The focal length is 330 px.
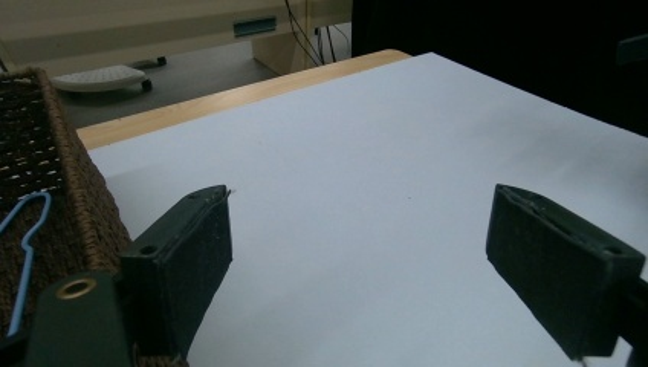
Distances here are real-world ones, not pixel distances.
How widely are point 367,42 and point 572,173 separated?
1154 mm

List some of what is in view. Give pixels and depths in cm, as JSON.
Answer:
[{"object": "woven basket wall", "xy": [46, 153], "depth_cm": 30.3}]

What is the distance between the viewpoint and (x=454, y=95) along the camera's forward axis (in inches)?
21.03

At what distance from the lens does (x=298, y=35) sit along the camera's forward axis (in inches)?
66.39

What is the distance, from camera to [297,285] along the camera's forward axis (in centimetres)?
26.6

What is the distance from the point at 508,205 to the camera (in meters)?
0.088

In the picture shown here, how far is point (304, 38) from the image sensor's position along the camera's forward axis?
66.24 inches

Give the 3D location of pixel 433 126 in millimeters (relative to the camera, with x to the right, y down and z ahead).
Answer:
(151, -80, 459)

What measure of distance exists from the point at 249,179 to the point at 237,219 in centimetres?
5.8

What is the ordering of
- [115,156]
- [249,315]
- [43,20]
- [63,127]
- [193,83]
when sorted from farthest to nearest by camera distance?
[193,83], [43,20], [115,156], [249,315], [63,127]

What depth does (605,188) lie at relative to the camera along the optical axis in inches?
14.62

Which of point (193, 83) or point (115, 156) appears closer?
point (115, 156)

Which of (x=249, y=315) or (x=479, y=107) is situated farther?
(x=479, y=107)

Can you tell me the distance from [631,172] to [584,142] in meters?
0.064

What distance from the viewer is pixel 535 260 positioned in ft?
0.260

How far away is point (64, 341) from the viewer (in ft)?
0.160

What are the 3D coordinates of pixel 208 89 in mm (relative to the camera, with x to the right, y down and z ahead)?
(-619, -504, 1769)

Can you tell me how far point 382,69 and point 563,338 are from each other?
0.581 meters
